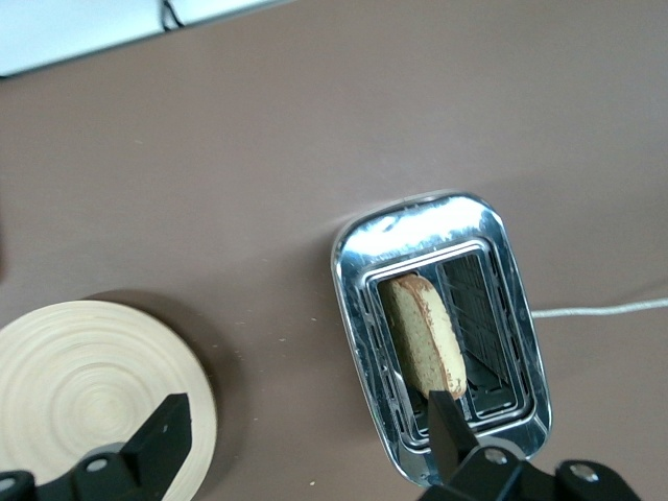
Q: Robot, how far are your fingertips from the bread @ 419,318?
Options: 32.6 centimeters | 17.6 centimeters
A: 17.6 centimeters
